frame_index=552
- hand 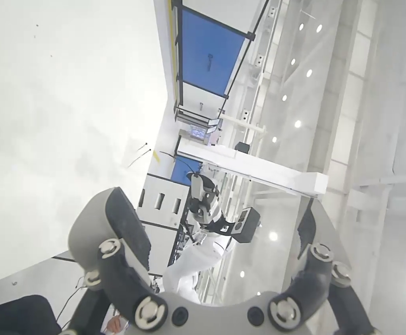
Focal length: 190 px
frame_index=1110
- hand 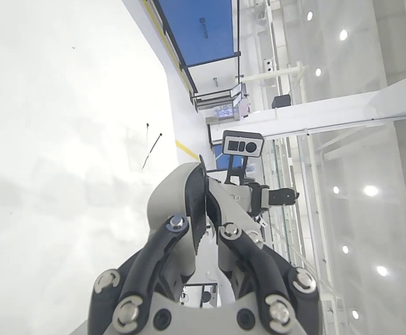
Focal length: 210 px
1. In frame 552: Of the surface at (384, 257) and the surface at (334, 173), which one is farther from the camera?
The surface at (334, 173).
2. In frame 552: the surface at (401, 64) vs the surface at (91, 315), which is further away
The surface at (401, 64).
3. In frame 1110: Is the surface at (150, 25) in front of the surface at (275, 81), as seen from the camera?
Yes.
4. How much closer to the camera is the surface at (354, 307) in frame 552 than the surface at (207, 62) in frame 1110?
332 cm.
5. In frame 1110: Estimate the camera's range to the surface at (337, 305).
394 cm.
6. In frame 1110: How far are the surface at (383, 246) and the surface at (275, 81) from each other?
353 cm.
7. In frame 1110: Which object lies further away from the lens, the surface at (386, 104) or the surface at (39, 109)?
The surface at (386, 104).
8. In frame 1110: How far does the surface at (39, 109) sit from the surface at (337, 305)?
556 cm.
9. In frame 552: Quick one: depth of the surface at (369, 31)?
313 cm.
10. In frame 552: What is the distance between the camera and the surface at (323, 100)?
346 cm.
